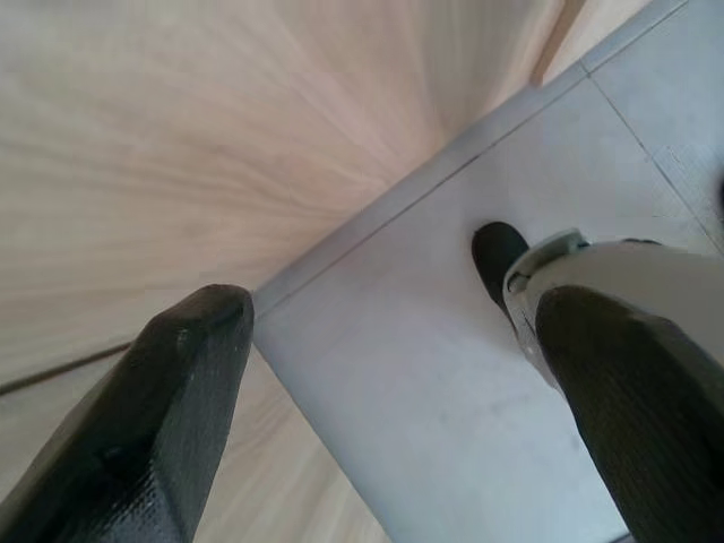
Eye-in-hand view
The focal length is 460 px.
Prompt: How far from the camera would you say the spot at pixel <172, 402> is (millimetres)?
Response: Around 60 millimetres.

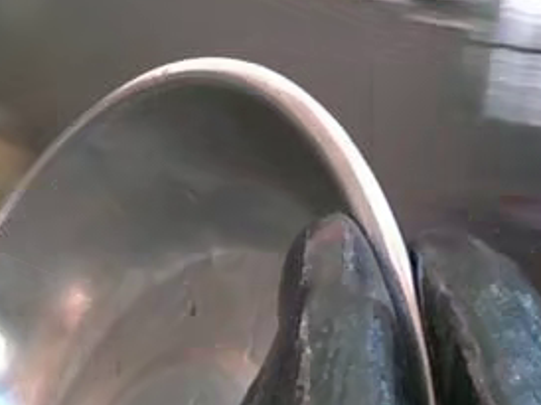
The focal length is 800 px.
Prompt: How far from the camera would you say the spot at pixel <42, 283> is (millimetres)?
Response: Around 207 millimetres.

